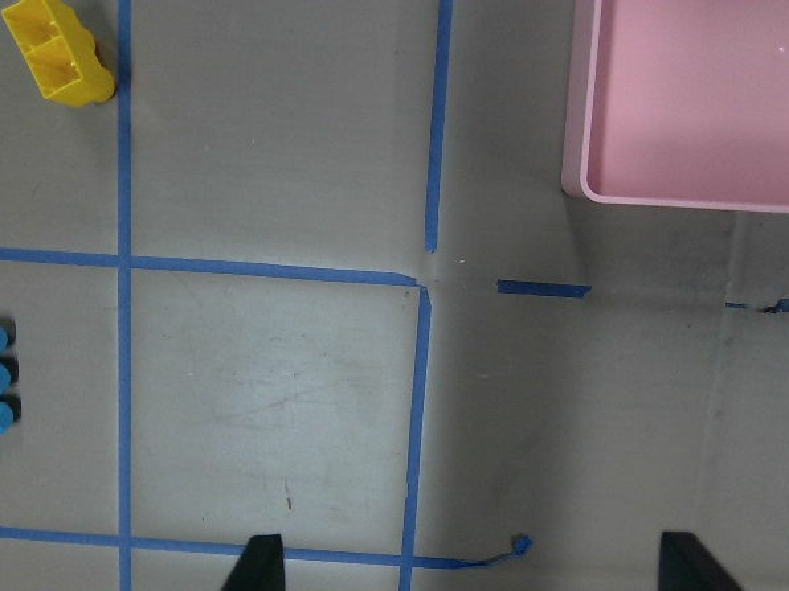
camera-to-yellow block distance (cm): 42.3
